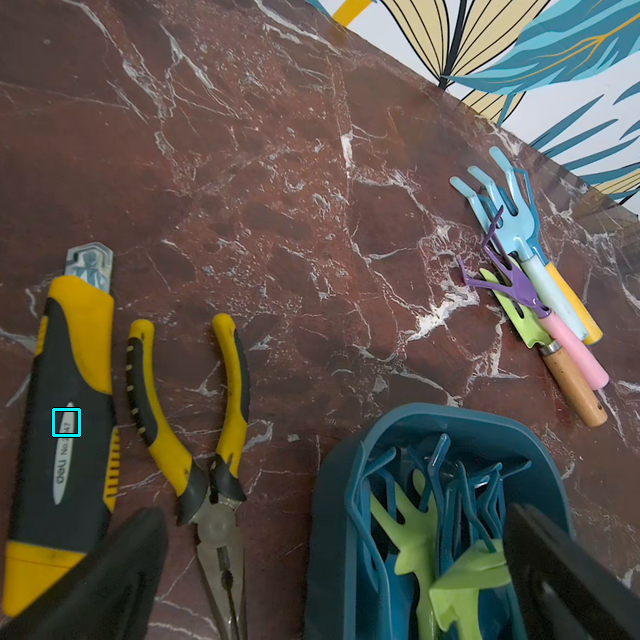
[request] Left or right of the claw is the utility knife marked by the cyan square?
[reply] left
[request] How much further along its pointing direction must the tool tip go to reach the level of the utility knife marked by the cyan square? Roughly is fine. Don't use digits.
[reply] six centimetres
